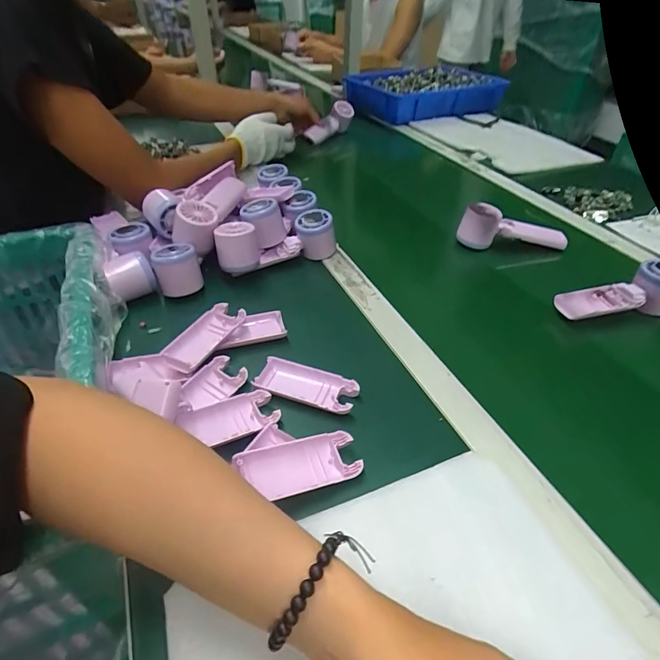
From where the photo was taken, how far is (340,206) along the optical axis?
1515 mm

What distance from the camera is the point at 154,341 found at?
0.511 metres

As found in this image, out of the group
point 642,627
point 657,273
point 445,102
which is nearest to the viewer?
point 642,627

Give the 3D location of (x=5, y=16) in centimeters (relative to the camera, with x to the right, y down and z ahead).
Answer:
(-36.1, -34.8, 46.9)

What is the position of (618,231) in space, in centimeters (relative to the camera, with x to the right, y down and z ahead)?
(49.9, -17.0, 72.8)

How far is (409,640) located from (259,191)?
24.54 inches

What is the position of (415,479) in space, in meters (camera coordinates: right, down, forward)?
(0.072, 0.125, 0.354)

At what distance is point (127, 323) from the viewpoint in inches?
20.57

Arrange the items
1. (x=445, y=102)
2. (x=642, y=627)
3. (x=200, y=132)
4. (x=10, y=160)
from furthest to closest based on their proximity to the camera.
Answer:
(x=445, y=102) → (x=200, y=132) → (x=10, y=160) → (x=642, y=627)

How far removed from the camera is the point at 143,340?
508 mm

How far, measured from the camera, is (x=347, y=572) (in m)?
0.233

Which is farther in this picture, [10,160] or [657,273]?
[10,160]

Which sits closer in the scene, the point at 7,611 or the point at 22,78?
the point at 7,611

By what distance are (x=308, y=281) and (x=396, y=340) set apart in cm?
14.5

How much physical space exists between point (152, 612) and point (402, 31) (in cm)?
192.6

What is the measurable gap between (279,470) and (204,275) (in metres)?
0.340

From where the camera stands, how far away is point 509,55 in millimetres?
2318

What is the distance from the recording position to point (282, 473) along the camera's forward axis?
0.340 metres

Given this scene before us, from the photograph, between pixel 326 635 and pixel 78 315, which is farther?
pixel 78 315

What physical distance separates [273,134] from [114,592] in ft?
2.637

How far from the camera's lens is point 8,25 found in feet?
1.566

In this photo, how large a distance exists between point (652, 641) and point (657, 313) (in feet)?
1.355

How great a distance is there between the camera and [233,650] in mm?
270
